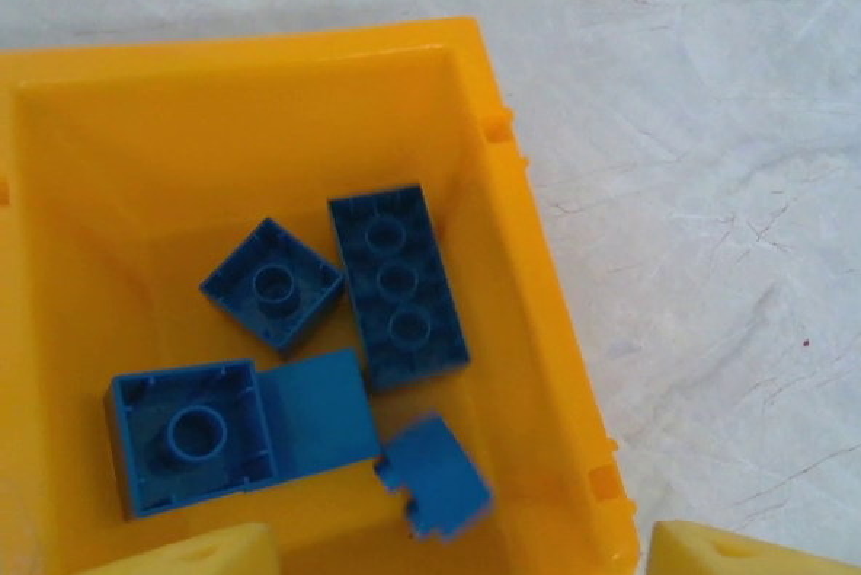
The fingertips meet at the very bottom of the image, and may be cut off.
the orange-yellow bin at <541, 350> left/right from fingers: right by 19 millimetres
